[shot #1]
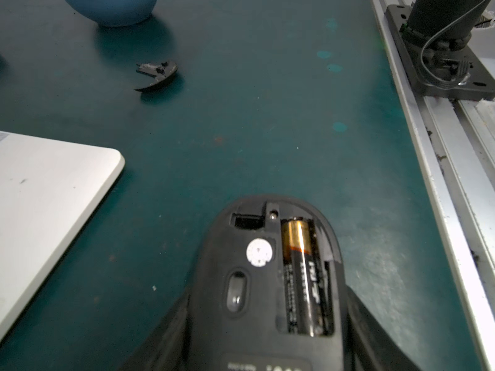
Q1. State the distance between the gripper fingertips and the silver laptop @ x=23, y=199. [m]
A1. 0.148 m

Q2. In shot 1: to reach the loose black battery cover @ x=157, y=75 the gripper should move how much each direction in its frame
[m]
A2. 0.109 m to the left / 0.082 m up / 0.163 m forward

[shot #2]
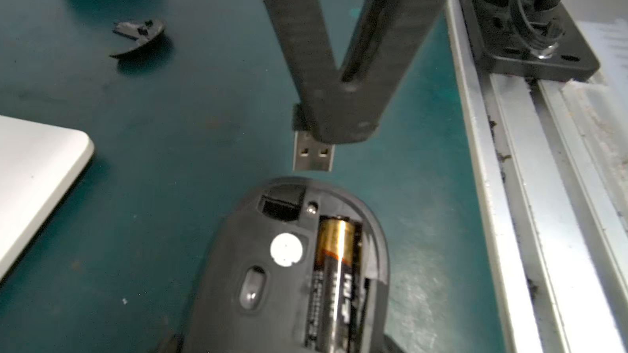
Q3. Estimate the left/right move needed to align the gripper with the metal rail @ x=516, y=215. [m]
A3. 0.117 m to the right

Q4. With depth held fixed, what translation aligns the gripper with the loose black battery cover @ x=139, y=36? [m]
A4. 0.106 m to the left / 0.102 m up

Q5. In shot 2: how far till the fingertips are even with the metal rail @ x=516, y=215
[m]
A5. 0.049 m

